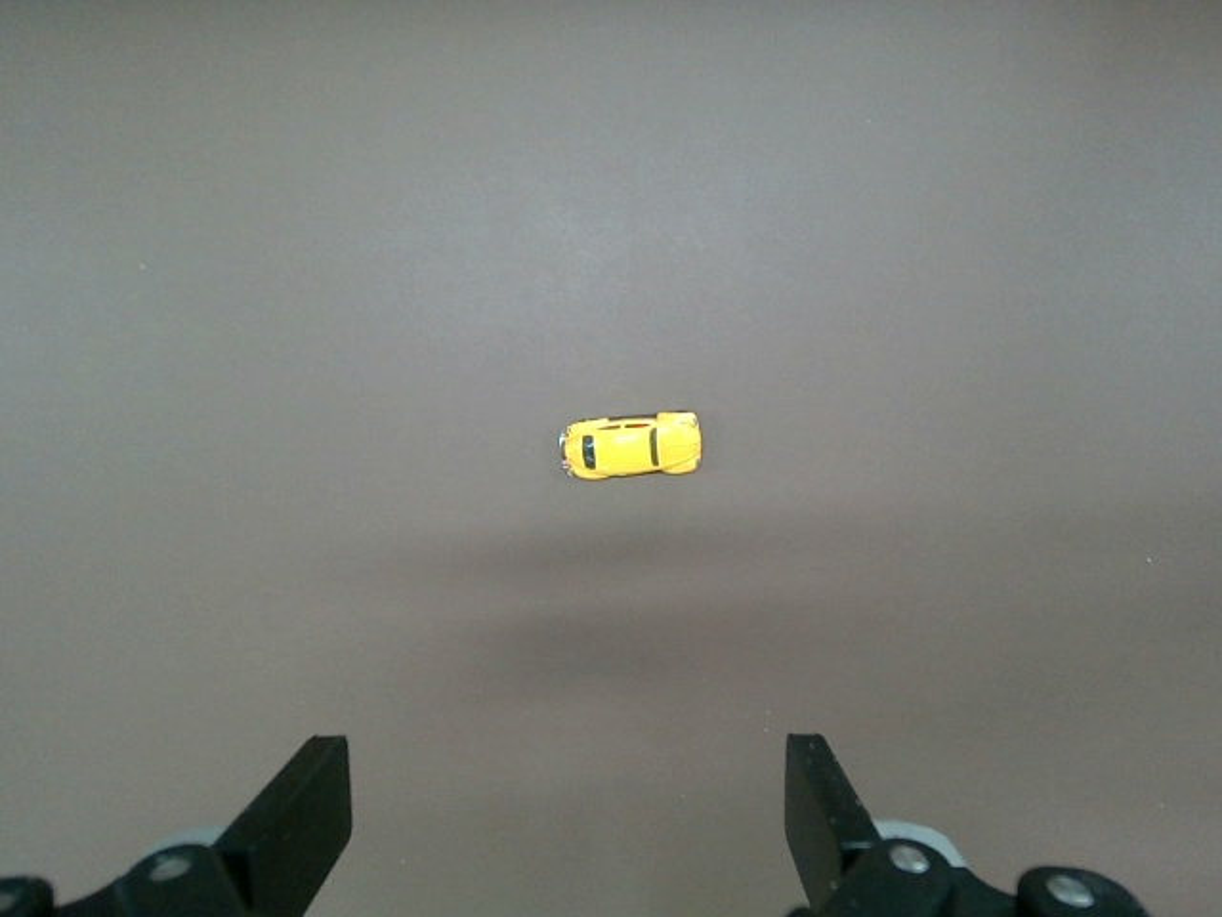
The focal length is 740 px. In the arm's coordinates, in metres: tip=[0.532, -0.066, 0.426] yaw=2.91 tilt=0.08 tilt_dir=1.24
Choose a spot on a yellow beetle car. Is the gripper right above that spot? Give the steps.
Yellow beetle car: at (631, 446)
Spot straight below the gripper: (607, 459)
Error right in the image ≈ 0.018 m
Error up in the image ≈ 0.010 m
Image right, in the arm's axes = (cos(yaw), sin(yaw)) = (cos(2.91), sin(2.91)) = (-0.973, 0.230)
Image up, in the arm's axes = (-sin(yaw), cos(yaw)) = (-0.230, -0.973)
Move = error right × image right + error up × image up = 0.018 × (-0.973, 0.230) + 0.010 × (-0.230, -0.973) = (-0.020, -0.006) m
New position = tip + move = (0.532, -0.066) + (-0.020, -0.006) = (0.512, -0.072) m
Distance to move = √((-0.020)² + (-0.006)²) = 0.021 m
Lined up (within 0.02 m)? 0.021 ≥ 0.02, so no
